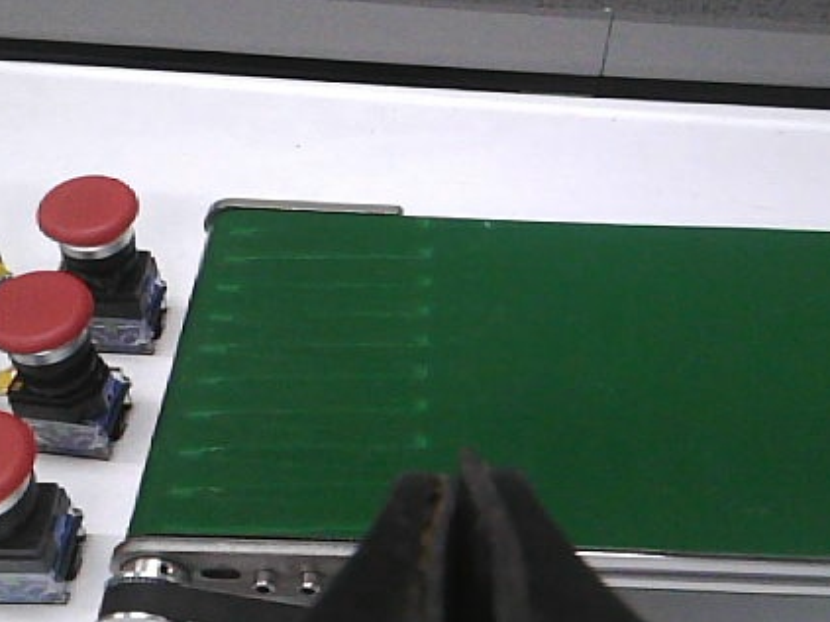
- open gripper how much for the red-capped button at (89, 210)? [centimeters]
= 4
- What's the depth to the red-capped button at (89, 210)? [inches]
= 15
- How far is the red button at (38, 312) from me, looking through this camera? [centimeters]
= 34
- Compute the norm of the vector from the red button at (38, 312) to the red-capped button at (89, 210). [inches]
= 2
